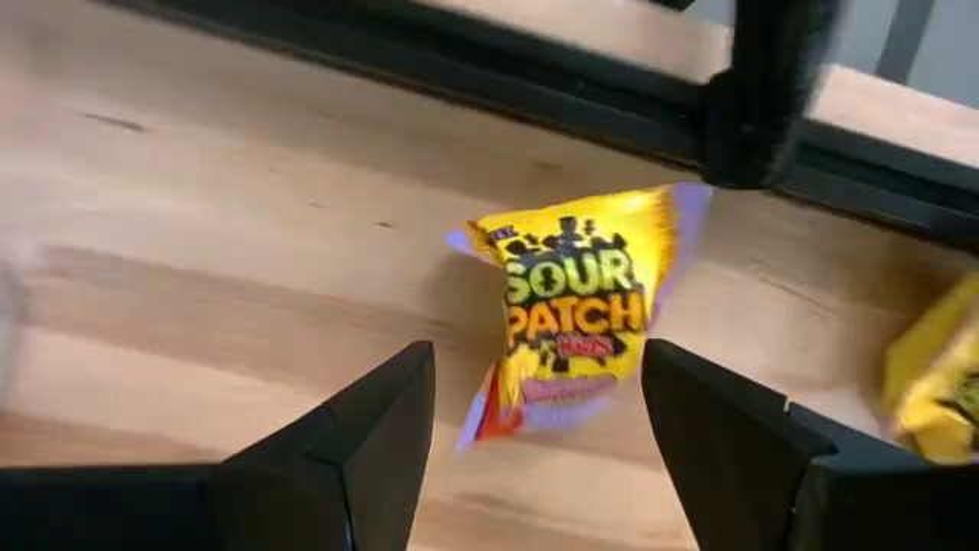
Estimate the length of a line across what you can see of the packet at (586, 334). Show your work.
Actual size: about 5.9 cm
Endpoints: (563, 203), (600, 410)
Apparent size = sqrt((600 - 563)^2 + (410 - 203)^2) = 210 px
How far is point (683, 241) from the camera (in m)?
0.14
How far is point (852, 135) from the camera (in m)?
0.14
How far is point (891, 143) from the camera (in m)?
0.14
